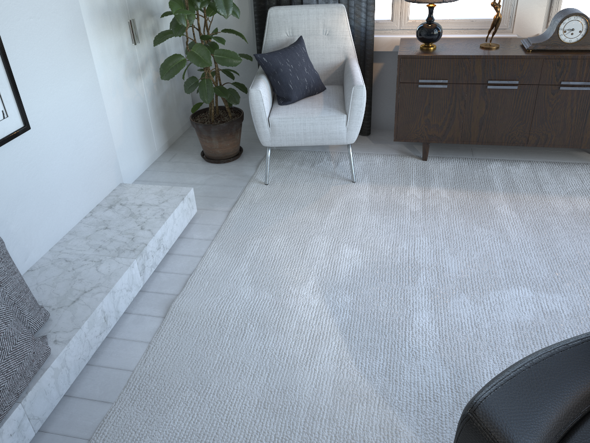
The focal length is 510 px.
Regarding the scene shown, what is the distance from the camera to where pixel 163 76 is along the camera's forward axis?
2.62m

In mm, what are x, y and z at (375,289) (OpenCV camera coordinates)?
(312, 339, 1965)

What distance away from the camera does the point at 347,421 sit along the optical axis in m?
1.47

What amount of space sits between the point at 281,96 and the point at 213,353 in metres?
1.45

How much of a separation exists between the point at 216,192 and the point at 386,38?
1.35 metres

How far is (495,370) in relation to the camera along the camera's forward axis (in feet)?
5.25

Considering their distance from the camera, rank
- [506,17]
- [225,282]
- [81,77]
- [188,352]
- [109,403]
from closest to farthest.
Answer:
[109,403]
[188,352]
[225,282]
[81,77]
[506,17]

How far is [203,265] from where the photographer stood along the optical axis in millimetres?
2157

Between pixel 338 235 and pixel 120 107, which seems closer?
pixel 338 235

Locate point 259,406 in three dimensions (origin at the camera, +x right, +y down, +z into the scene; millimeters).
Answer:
(-106, 617, 1534)

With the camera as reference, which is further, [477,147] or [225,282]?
[477,147]

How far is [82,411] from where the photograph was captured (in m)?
1.56

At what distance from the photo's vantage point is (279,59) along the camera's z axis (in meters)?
2.65

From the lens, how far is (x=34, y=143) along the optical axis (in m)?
1.93

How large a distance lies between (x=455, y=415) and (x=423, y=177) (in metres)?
1.49

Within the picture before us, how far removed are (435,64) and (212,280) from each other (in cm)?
156

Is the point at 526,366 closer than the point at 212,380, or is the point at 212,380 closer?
the point at 526,366

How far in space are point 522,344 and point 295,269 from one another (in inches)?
34.5

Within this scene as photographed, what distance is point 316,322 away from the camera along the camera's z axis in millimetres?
1828

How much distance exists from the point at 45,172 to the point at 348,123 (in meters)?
1.40

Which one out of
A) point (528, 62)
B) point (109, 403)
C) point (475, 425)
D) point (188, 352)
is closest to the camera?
point (475, 425)

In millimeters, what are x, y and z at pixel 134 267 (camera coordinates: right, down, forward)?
(-616, 257, 1961)

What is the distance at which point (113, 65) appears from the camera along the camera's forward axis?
8.52 feet
